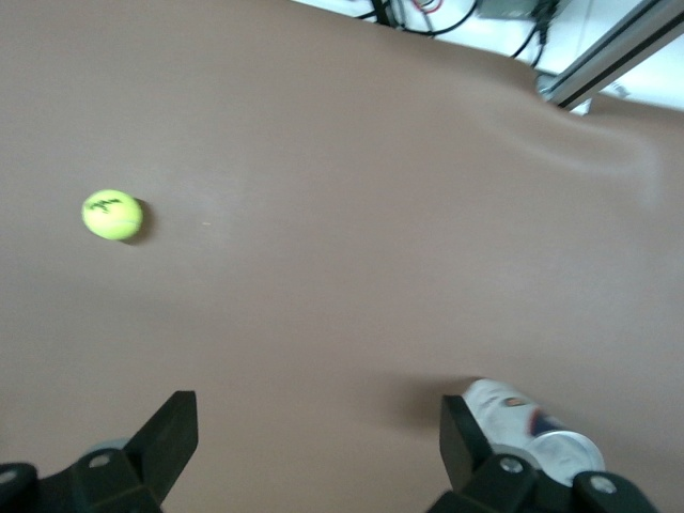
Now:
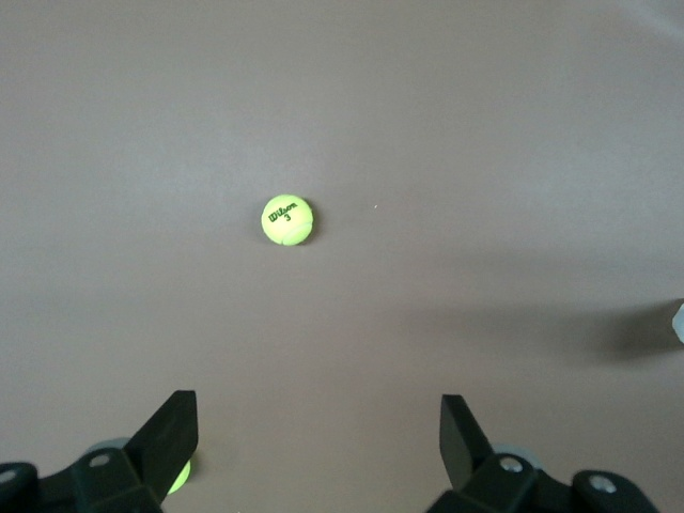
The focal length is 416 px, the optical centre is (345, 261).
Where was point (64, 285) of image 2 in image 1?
out of view
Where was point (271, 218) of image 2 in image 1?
[91, 208]
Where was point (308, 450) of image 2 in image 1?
hidden
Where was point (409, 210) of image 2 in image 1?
[236, 233]
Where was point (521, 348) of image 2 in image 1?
[314, 393]
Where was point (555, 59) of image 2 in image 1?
[395, 129]
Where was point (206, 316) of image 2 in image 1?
[14, 292]
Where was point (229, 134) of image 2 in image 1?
[86, 123]
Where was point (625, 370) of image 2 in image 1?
[411, 437]
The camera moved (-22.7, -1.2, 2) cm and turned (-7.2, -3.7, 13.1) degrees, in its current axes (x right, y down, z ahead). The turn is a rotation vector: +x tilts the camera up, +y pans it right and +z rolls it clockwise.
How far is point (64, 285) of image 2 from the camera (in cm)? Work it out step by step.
Same point in image 1: out of view, so can't triangulate
Estimated depth ≈ 63.0 cm
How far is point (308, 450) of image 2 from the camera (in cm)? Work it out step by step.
Same point in image 1: hidden, so can't triangulate
Estimated depth ≈ 63.9 cm
